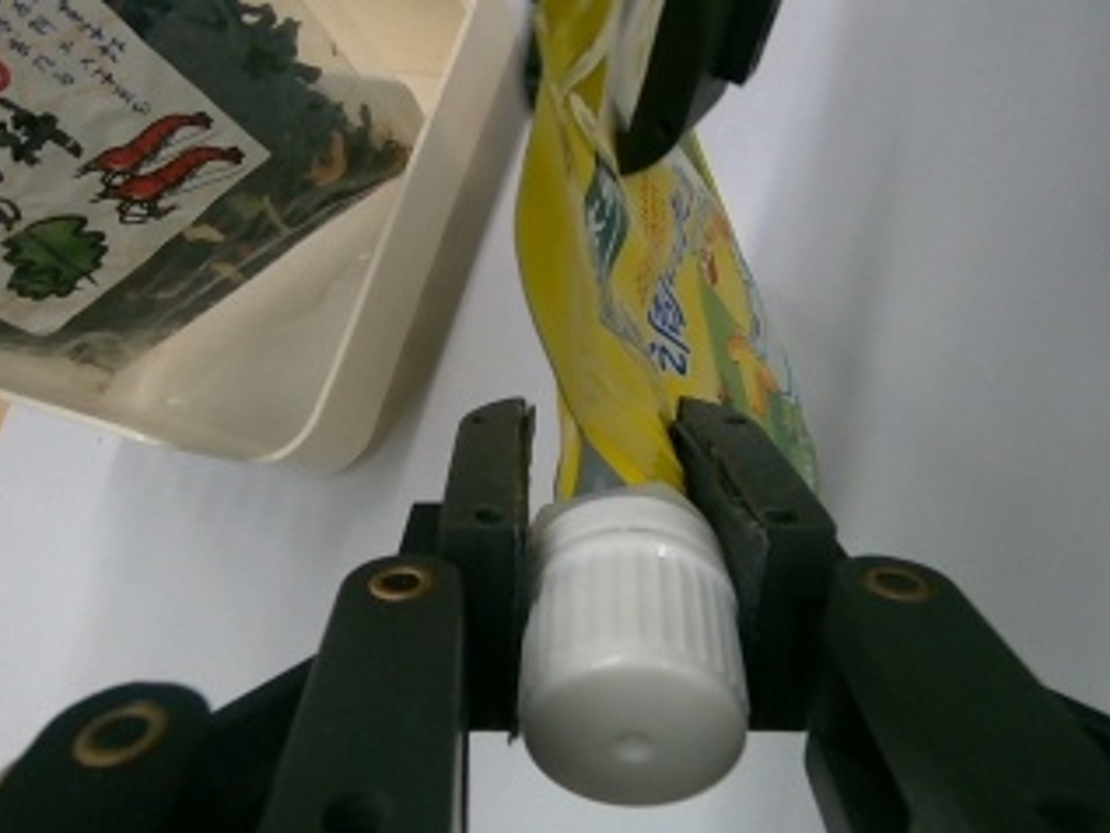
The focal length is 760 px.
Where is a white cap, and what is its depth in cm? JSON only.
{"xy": [632, 708], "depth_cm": 7.3}
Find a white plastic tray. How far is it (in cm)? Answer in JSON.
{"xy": [260, 386], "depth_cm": 31.7}
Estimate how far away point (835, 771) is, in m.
0.069
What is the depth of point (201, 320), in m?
0.336
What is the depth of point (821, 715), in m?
0.073
